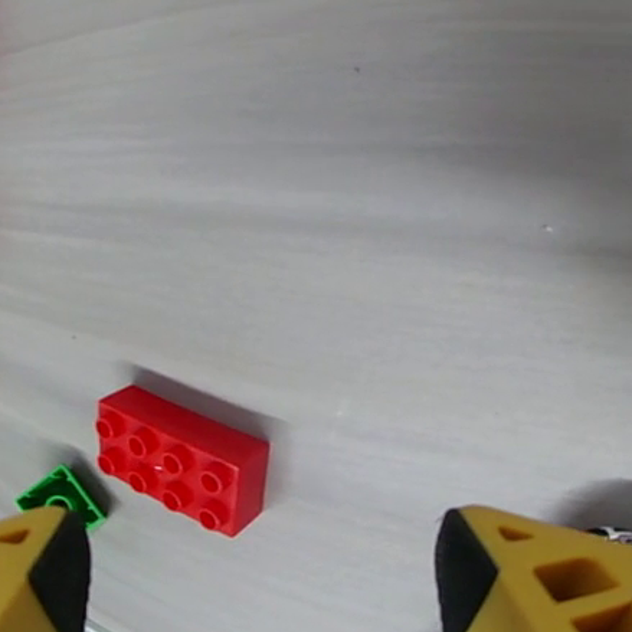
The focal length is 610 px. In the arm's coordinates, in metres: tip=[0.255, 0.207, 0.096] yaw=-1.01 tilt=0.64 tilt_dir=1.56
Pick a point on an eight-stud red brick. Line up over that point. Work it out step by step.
Eight-stud red brick: pixel (182, 458)
Going straight down, the gripper lands at: (444, 379)
Error right in the image ~ -0.078 m
Error up in the image ~ -0.036 m
Image right, in the arm's axes = (cos(yaw), sin(yaw)) = (cos(-1.01), sin(-1.01)) = (0.532, -0.847)
Image up, in the arm's axes = (-sin(yaw), cos(yaw)) = (0.847, 0.532)
Move = error right * image right + error up * image up = -0.078 * (0.532, -0.847) + (-0.036) * (0.847, 0.532) = (-0.072, 0.047) m
New position = tip + move = (0.255, 0.207) + (-0.072, 0.047) = (0.183, 0.254) m
Length of the move = sqrt((-0.072)**2 + 0.047**2) = 0.086 m
Lined up before moving (within 0.02 m)? 0.086 >= 0.02, so no
